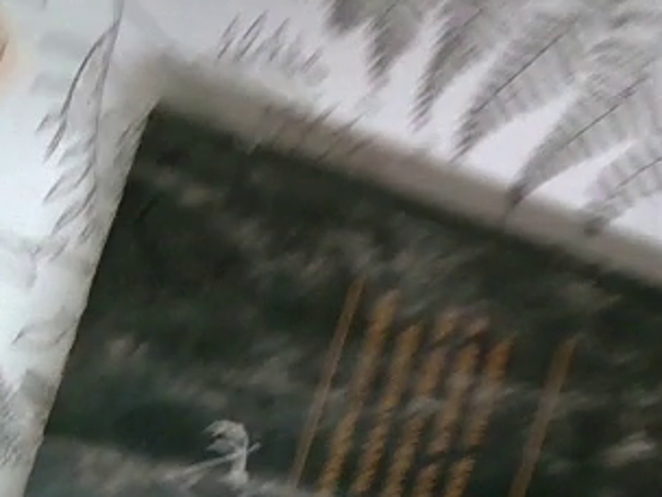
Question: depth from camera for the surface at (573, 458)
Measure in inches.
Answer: about 7.8 in

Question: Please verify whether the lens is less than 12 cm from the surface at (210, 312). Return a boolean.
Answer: false

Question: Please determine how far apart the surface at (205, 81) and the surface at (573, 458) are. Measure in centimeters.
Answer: about 12.1 cm

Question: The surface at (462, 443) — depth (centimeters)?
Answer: about 19.1 cm

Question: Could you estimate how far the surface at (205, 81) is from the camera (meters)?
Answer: about 0.187 m

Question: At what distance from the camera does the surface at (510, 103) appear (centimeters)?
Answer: about 20.1 cm

